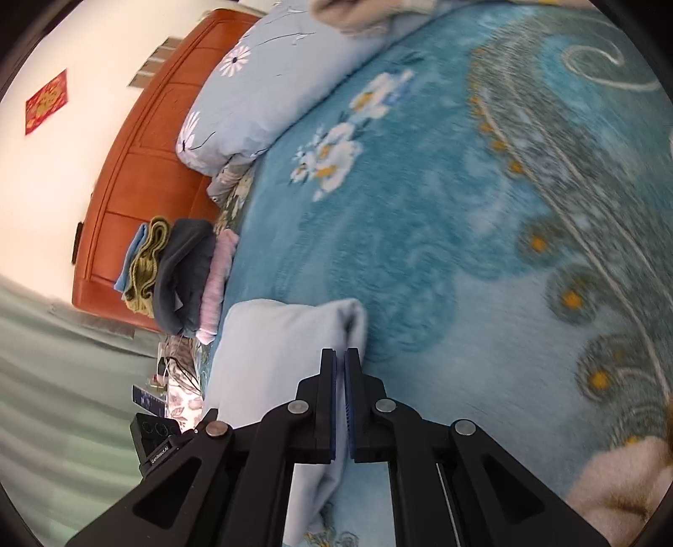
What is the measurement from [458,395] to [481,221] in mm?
75

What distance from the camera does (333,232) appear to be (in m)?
0.20

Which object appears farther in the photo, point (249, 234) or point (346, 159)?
point (249, 234)

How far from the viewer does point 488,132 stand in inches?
3.86

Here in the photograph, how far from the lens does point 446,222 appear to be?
0.12 meters

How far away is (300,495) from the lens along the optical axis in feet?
0.39

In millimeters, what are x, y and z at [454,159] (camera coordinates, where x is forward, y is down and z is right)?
(116, -70, 64)

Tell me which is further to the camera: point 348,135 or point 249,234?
point 249,234

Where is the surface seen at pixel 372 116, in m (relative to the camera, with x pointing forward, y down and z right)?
(0.194, -0.157, 0.033)

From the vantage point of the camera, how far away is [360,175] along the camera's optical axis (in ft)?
0.62

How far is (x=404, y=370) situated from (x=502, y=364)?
4.9 cm

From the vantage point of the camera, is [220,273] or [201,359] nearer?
[220,273]

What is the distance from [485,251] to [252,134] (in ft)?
1.76

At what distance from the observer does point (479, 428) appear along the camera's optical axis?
0.206 ft

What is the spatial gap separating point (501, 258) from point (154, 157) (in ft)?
3.82

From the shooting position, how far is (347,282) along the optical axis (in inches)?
6.77

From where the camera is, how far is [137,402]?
62.9cm

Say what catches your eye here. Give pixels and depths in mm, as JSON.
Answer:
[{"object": "light blue flowered pillow", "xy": [269, 84], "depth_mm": 386}, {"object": "bedspread", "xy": [442, 232], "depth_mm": 116}, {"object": "orange wooden headboard", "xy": [139, 160], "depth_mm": 724}]
